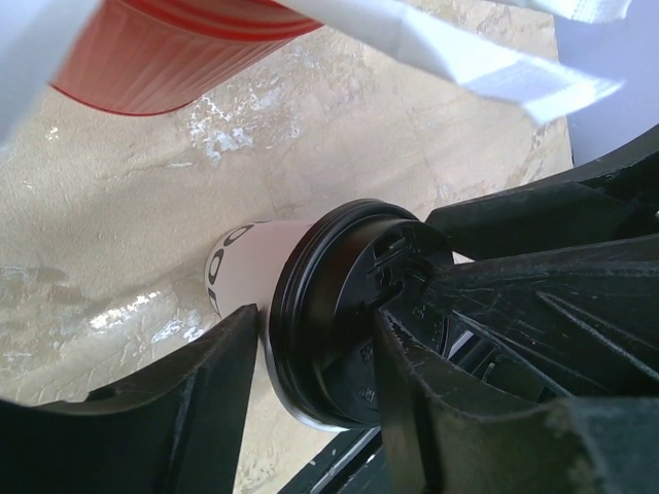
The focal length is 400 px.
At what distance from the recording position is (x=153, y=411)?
0.214 feet

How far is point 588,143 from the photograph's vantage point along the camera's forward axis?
0.486m

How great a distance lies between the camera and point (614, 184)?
0.150 m

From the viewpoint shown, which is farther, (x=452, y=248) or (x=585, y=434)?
(x=452, y=248)

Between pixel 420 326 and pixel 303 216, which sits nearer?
pixel 420 326

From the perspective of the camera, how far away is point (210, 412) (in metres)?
0.095

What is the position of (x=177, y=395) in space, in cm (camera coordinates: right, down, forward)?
(-3.0, 2.8, 7.5)

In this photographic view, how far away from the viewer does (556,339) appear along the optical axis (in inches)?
4.89

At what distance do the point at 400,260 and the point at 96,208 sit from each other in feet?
0.497

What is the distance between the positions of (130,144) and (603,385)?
223mm

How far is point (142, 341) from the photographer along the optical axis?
0.709 feet

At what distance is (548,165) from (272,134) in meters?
0.333

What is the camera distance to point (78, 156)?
188mm

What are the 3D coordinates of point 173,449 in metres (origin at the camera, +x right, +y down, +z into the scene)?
(-0.030, 0.037, 0.073)

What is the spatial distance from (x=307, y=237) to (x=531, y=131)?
0.360 meters

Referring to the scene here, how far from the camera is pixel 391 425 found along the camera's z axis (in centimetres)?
11.2

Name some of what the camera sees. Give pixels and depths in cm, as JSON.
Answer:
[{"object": "black sip lid", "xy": [331, 309], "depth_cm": 13.0}]

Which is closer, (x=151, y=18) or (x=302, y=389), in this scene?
(x=151, y=18)
